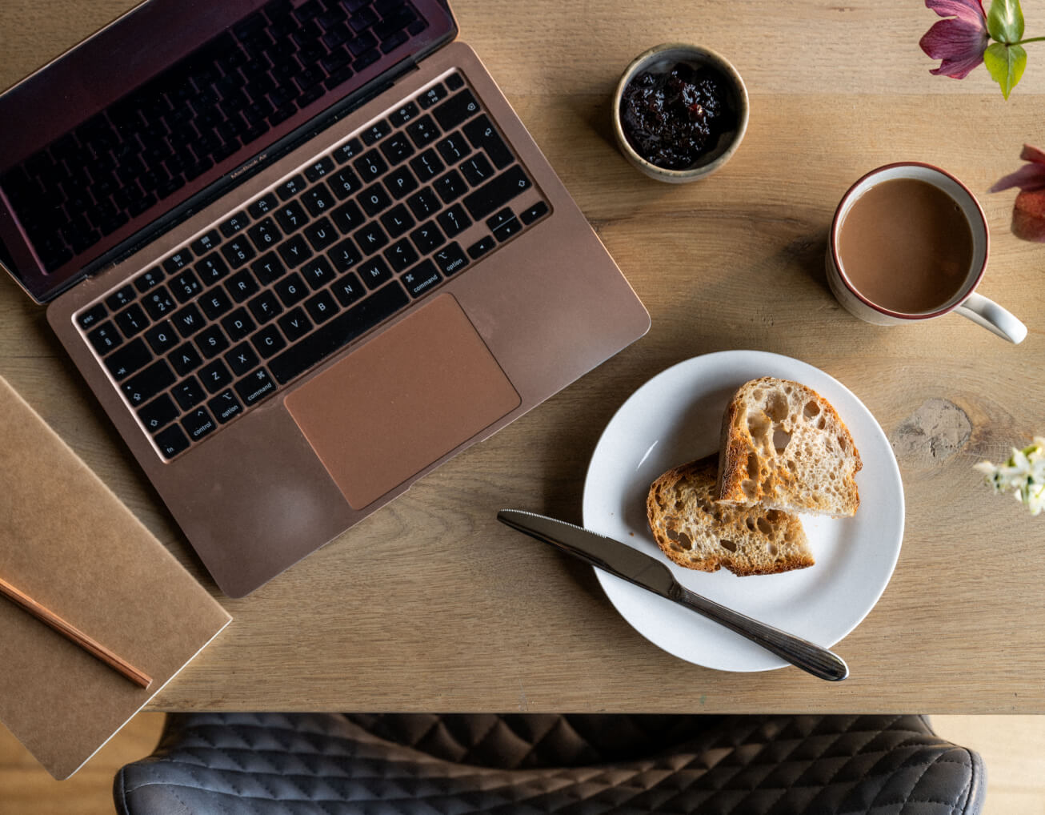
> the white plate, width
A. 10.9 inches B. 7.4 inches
B.
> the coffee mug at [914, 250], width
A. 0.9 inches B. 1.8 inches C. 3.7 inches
C.
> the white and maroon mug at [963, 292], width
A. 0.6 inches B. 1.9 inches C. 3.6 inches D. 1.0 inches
C.
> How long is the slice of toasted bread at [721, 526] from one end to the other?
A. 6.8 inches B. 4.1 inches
B.
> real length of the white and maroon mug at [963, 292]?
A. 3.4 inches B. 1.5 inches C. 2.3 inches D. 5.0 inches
D.
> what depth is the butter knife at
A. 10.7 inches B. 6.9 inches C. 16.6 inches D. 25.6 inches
D.
